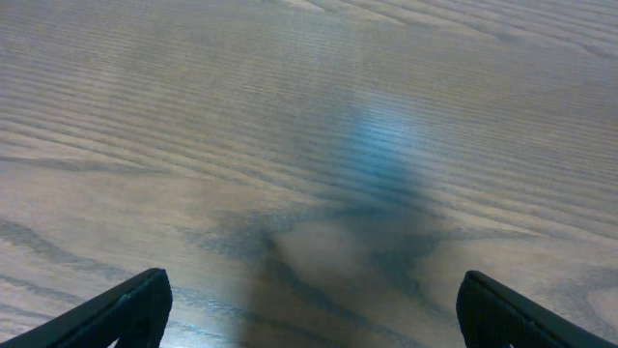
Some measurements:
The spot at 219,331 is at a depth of 6.8 inches.
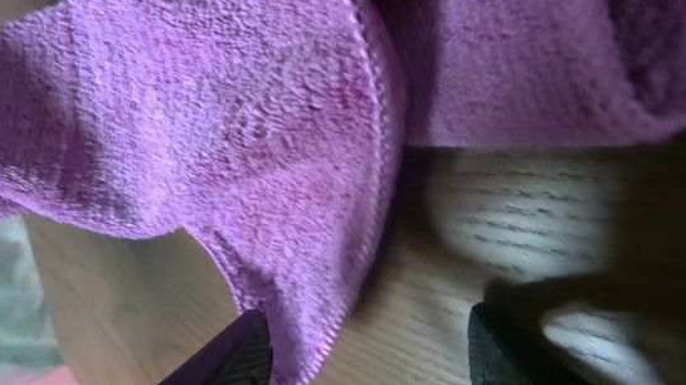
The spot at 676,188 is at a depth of 2.4 inches.
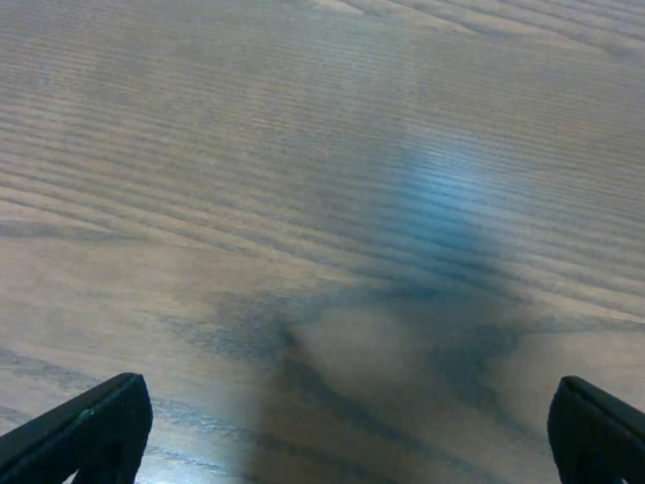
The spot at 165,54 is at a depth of 10.5 inches.
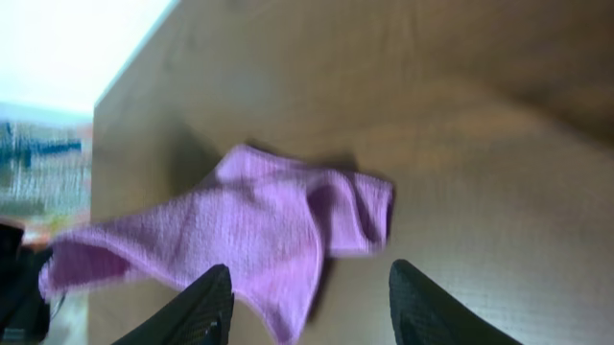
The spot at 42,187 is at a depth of 37.1 inches.
